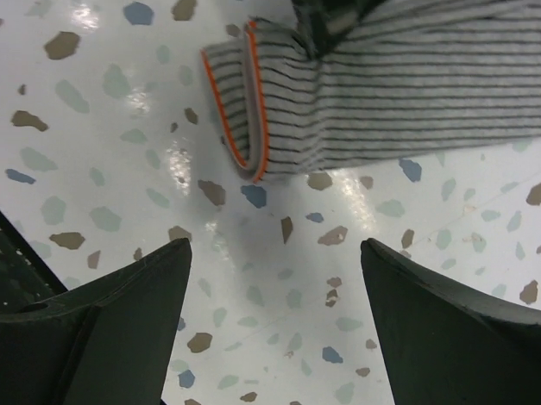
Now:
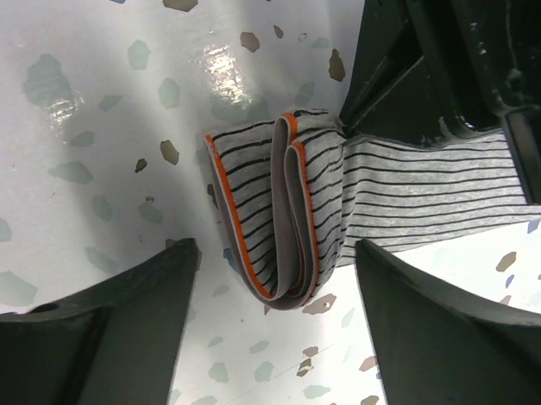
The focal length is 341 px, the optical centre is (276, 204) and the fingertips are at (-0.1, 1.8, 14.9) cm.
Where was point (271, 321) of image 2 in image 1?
[292, 250]
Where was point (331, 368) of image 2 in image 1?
[359, 301]
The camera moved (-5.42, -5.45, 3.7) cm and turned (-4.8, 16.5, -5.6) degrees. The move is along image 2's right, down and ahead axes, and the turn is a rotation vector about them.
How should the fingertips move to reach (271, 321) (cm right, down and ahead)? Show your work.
Same point in image 1: (292, 250)
Lens distortion: small
Corrected for the turn = (292, 250) rotated by (4.8, -16.5, 5.6) degrees = (189, 218)
Disparity in y = 218 − 321 = -103 px
Pixels from centre = 218 − 204 = 14 px
Depth = (focal length × move down − pixels from centre × move ahead) ÷ disparity = (341 × (-5.45) − 14 × 3.7) ÷ (-103) = (-1858.45 − 51.8) ÷ (-103) = -1910.25 ÷ (-103) = 18.5 cm
Right of the camera = (x − centre x) × depth ÷ focal length = (271 − 276) × 18.5 ÷ 341 = -0.3 cm
Down from the camera = (y − centre y) × depth ÷ focal length = (321 − 204) × 18.5 ÷ 341 = 6.3 cm
From the fingertips = (right, down, depth) − fingertips = (-0.3, 6.3, 18.5) − (-0.1, 1.8, 14.9) = (-0.2, 4.5, 3.6) cm
Would the fingertips close on that exact spot? no
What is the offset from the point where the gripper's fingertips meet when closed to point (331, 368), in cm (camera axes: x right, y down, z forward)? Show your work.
Same point in image 1: (359, 301)
Lens distortion: small
Corrected for the turn = (359, 301) rotated by (4.8, -16.5, 5.6) degrees = (251, 271)
Disparity in y = 271 − 368 = -97 px
Pixels from centre = 271 − 204 = 67 px
Depth = (focal length × move down − pixels from centre × move ahead) ÷ disparity = (341 × (-5.45) − 67 × 3.7) ÷ (-97) = (-1858.45 − 247.9) ÷ (-97) = -2106.35 ÷ (-97) = 21.7 cm
Right of the camera = (x − centre x) × depth ÷ focal length = (331 − 276) × 21.7 ÷ 341 = 3.5 cm
Down from the camera = (y − centre y) × depth ÷ focal length = (368 − 204) × 21.7 ÷ 341 = 10.4 cm
From the fingertips = (right, down, depth) − fingertips = (3.5, 10.4, 21.7) − (-0.1, 1.8, 14.9) = (3.6, 8.6, 6.8) cm
Would the fingertips close on that exact spot? no
